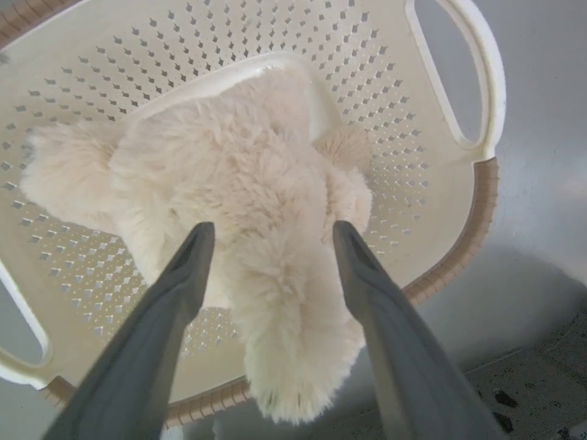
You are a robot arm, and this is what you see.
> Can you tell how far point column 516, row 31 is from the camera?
The depth of point column 516, row 31 is 341 mm.
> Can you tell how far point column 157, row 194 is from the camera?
The depth of point column 157, row 194 is 129 mm.
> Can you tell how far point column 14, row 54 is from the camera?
The depth of point column 14, row 54 is 147 mm.
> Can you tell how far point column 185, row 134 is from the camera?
The depth of point column 185, row 134 is 127 mm.
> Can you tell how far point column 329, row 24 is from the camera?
The depth of point column 329, row 24 is 233 mm.
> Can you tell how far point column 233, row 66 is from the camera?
The depth of point column 233, row 66 is 271 mm.
